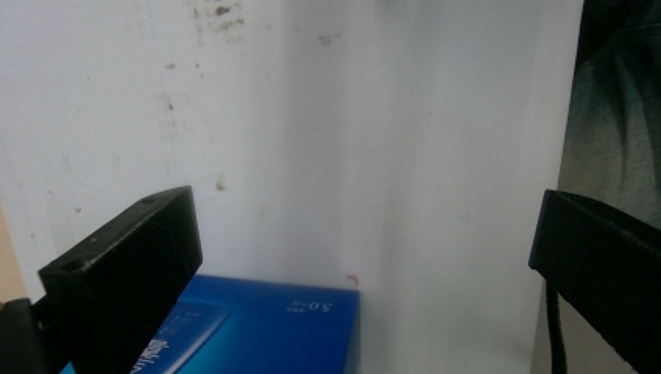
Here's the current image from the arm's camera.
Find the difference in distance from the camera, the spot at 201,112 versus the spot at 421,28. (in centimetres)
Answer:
It's 4.6 cm farther away.
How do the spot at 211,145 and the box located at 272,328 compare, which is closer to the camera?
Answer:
The box located at 272,328, by the look of it.
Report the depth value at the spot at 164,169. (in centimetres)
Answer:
Roughly 29.3 cm from the viewpoint.
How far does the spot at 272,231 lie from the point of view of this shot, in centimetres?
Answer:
Around 28.8 cm.
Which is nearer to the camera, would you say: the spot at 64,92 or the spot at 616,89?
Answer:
The spot at 64,92, I think.
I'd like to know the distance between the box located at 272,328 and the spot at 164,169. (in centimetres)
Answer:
The distance is about 16.4 cm.
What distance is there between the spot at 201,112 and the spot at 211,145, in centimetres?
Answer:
~2.7 cm
